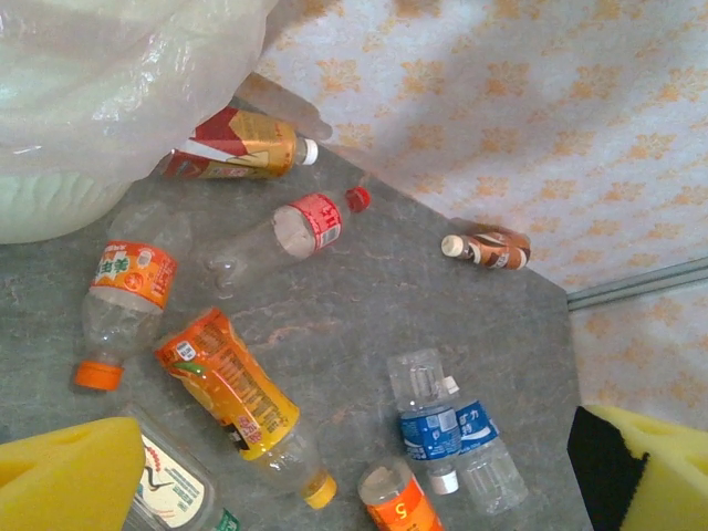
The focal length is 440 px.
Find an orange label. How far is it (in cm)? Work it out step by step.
Pixel: (141, 270)
Opposite edges: (129, 291), (144, 245)
Apparent size = sqrt((144 - 129)^2 + (291 - 245)^2) = 48 px
Actual size ≈ 3.9 cm
Distance = focal length * actual size / apparent size = 440 * 3.9 / 48 = 35.8 cm
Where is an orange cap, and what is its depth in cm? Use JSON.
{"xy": [94, 375], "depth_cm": 32.2}
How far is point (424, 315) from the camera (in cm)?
61.3
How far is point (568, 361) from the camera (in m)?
0.828
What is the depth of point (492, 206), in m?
0.690
